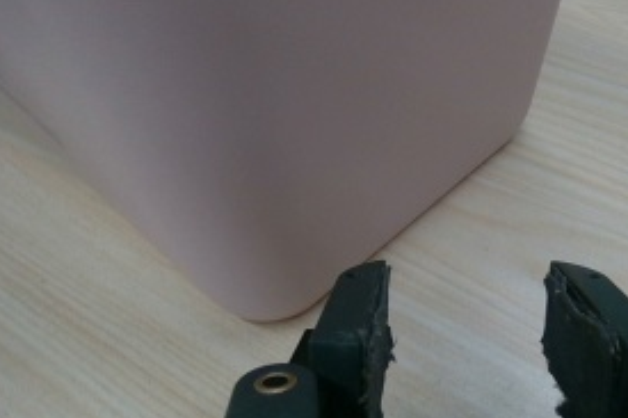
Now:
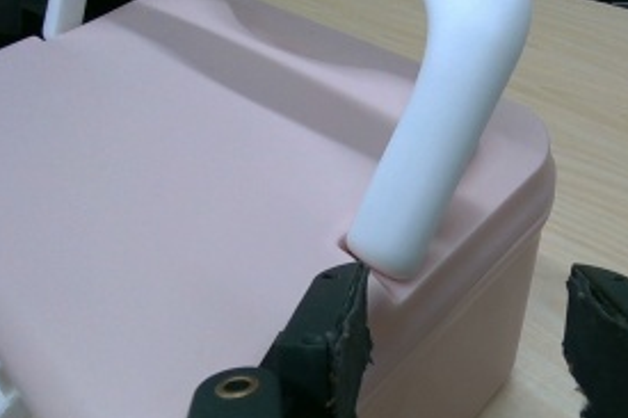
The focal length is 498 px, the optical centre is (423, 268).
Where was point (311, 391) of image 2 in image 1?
on the gripper
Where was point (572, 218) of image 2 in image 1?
[543, 138]
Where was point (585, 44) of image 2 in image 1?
out of view
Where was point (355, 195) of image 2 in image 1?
out of view
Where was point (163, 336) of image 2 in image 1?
out of view
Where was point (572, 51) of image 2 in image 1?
out of view
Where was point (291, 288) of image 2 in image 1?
out of view
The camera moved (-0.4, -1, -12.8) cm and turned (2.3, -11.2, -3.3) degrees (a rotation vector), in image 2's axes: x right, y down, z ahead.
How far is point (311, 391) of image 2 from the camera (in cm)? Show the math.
Same point in image 1: it moves with the camera, so can't triangulate
Estimated depth ≈ 7.2 cm
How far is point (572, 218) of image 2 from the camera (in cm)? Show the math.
Same point in image 1: (543, 138)
Lens distortion: small
Without the rotation = (543, 138) rotated by (-2.3, 11.2, 3.3) degrees = (658, 161)
Parallax in x = 658 - 572 = 86 px
Pixels from centre = 658 - 423 = 235 px
Depth = (focal length · move right - pixels from centre · move ahead) / parallax = (498 · (-0.4) - 235 · (-12.8)) / 86 = (-199.2 - (-3008)) / 86 = 2808.8 / 86 = 32.7 cm
